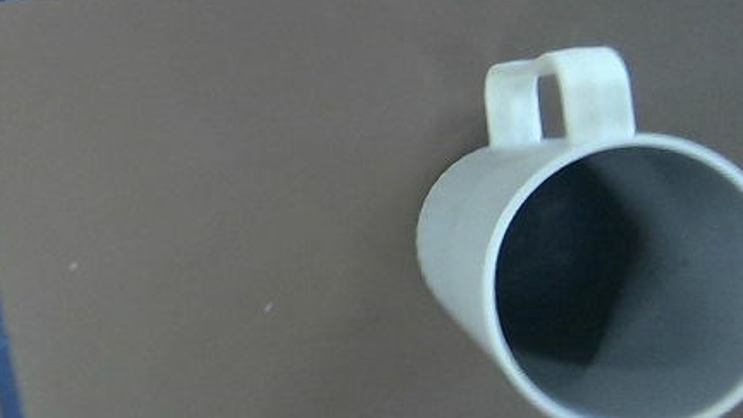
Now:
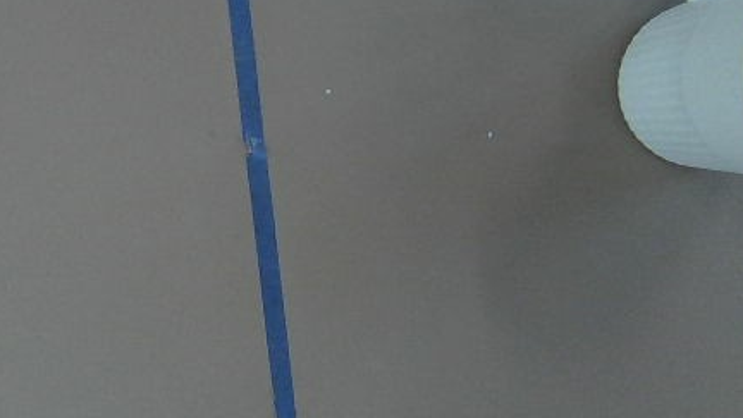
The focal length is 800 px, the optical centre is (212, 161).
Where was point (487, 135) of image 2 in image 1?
[264, 308]
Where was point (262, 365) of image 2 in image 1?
out of view
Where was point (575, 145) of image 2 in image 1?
[370, 315]
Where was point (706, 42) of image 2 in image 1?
[473, 232]
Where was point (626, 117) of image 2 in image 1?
[427, 282]
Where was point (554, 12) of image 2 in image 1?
[336, 160]
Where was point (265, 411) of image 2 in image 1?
out of view
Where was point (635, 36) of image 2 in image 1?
[436, 184]
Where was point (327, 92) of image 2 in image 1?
[71, 267]
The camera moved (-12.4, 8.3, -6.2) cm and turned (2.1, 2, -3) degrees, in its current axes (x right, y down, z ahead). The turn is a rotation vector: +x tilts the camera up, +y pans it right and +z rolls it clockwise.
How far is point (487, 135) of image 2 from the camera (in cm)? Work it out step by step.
In image 1: (264, 308)
Lens distortion: small
Without the rotation = (264, 308) rotated by (-2.1, -2, 3) degrees = (228, 340)
Parallax in x = 228 - 487 = -259 px
Pixels from centre = 228 - 212 = 16 px
Depth = (focal length * move right - pixels from centre * move ahead) / parallax = (800 * (-12.4) - 16 * (-6.2)) / (-259) = (-9920 - (-99.2)) / (-259) = -9820.8 / (-259) = 37.9 cm
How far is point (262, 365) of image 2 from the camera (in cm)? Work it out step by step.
In image 1: out of view, so can't triangulate
Depth by eye ≈ 38.1 cm
